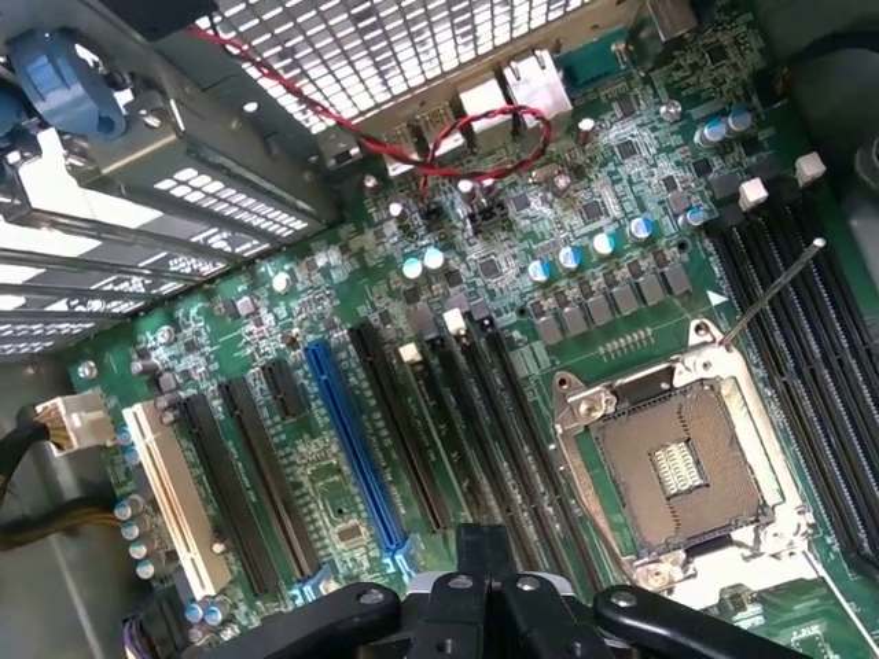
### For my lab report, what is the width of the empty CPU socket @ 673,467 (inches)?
2 in

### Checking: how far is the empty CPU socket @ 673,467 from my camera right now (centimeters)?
21 cm

